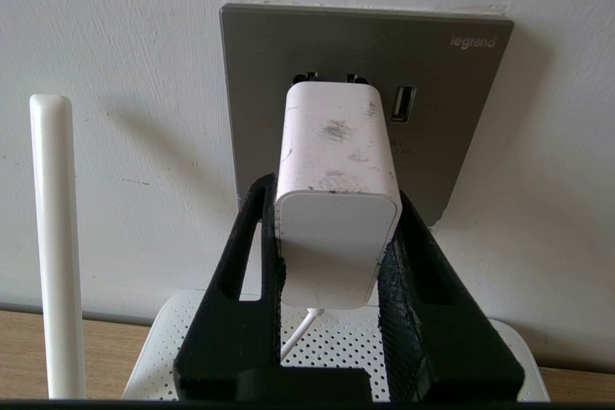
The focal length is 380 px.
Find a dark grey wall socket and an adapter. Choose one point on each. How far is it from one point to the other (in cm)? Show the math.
Dark grey wall socket: pixel (443, 135), depth ≈ 14.7 cm
Adapter: pixel (338, 163), depth ≈ 9.7 cm
Difference across the image ≈ 4.9 cm
Depth difference = 14.7 − 9.7 = 5.0 cm
Straight-line distance = √(difference across the image² + depth difference²) = √(4.9² + 5.0²) = 7.0 cm
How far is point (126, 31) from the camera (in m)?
0.147
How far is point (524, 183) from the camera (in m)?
0.178
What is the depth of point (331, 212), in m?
0.094
